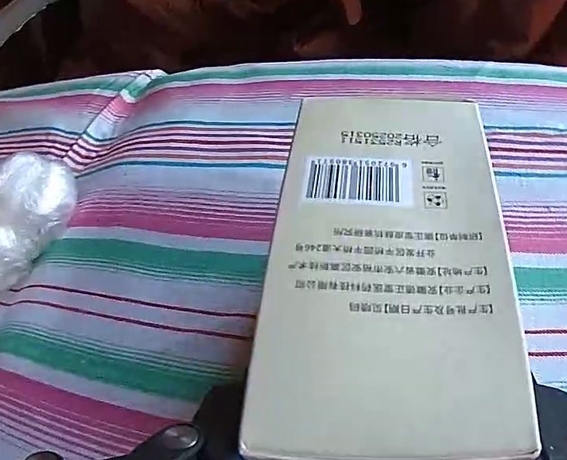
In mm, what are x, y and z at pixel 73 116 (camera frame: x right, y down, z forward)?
(-132, -67, 277)

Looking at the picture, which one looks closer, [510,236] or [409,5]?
[510,236]

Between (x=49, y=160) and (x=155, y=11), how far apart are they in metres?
0.37

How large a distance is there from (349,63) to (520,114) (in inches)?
3.93

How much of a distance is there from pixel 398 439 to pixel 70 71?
702 millimetres

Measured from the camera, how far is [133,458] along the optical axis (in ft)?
0.25

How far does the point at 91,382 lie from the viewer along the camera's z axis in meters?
0.15

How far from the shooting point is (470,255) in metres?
0.09

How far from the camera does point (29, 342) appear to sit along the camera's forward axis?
16.3 cm

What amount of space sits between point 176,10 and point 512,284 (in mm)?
505

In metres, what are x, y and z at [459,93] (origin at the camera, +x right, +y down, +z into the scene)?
(0.083, -0.067, 0.219)

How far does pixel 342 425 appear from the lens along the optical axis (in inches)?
2.91

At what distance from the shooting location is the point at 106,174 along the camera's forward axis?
0.733 ft

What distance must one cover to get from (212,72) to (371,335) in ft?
0.76

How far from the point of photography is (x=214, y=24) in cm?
48.4

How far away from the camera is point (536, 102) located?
8.04 inches

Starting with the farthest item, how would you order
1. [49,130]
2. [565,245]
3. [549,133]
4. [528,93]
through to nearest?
[49,130] → [528,93] → [549,133] → [565,245]

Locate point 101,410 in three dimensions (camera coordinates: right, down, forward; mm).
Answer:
(-59, 55, 139)

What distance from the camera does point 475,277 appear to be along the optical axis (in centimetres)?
8.8

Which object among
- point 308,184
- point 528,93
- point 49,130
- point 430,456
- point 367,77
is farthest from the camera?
point 49,130

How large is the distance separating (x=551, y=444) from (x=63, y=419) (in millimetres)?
138

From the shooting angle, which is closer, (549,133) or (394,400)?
(394,400)

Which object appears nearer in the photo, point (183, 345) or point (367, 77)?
point (183, 345)
